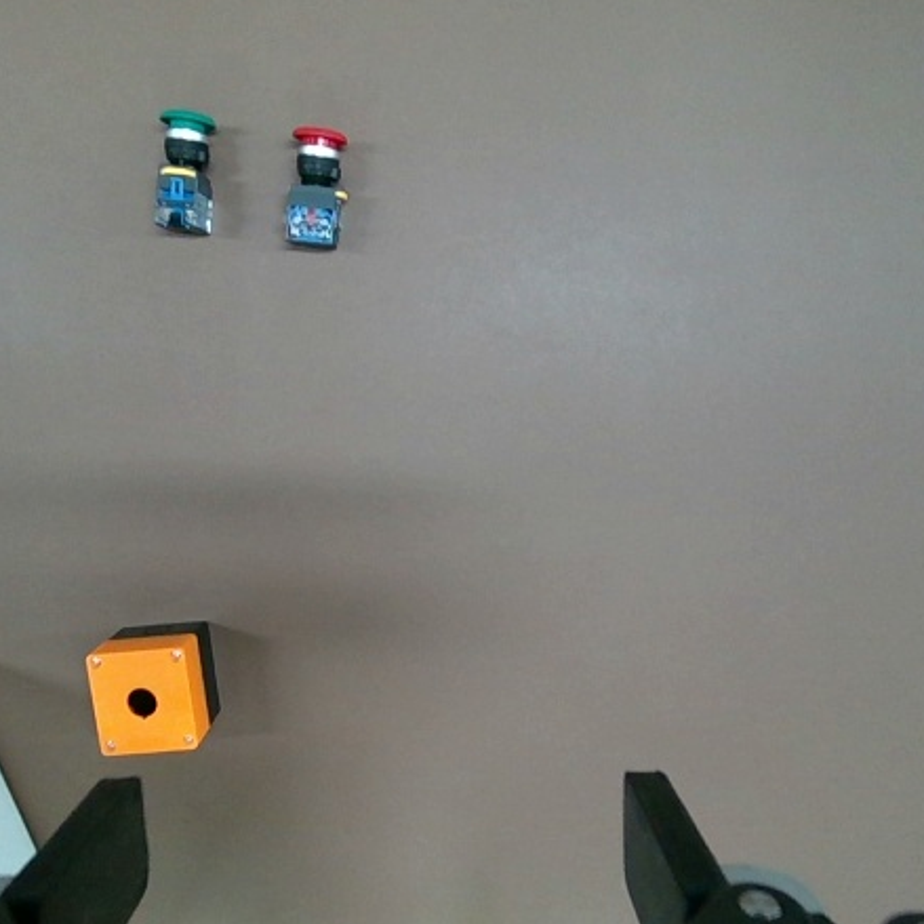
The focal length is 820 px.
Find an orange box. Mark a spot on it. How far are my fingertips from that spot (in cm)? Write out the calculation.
Where the fingertips would meet: pixel (384, 786), depth ~ 16.4 cm
Orange box: pixel (150, 676), depth ~ 58.1 cm
Ahead = object depth - fingertip depth = 58.1 - 16.4 = 41.7 cm
Right of the fingertips ~ -19.5 cm
Down from the fingertips ~ 7.4 cm
Total distance = sqrt(ahead**2 + right**2 + down**2) = sqrt(41.7**2 + (-19.5)**2 + 7.4**2) = 46.6 cm
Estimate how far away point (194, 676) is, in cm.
59.6
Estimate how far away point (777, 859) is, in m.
0.666
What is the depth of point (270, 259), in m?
0.598
